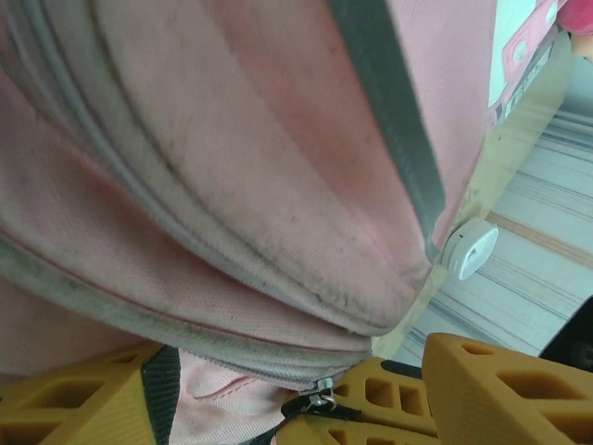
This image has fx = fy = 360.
Q1. Please report the distance between the lens and the spot at pixel (292, 335). I need it in mm.
A1. Its depth is about 95 mm.

Q2. Tell me: the spot at pixel (452, 346) or the spot at pixel (455, 289), which is nearer the camera?
A2. That's the spot at pixel (452, 346).

Q3. Does the spot at pixel (132, 423) sit beyond the 50 mm mark from the camera? True or false?
A3. True

Q4. Out of the spot at pixel (90, 349) and the spot at pixel (317, 395), which is closer in?
A4. The spot at pixel (90, 349) is closer.

Q5. Quick one: depth of the spot at pixel (512, 142)? I need it in mm.
A5. Somewhere near 602 mm.

Q6. Please estimate how far the spot at pixel (452, 346) lies from the spot at pixel (512, 142). I need it in mm.
A6. Estimated: 638 mm.

Q7. Measure how far the spot at pixel (90, 349) and the spot at pixel (132, 423) are from each other. I need it in mm.
A7. 18 mm or so.

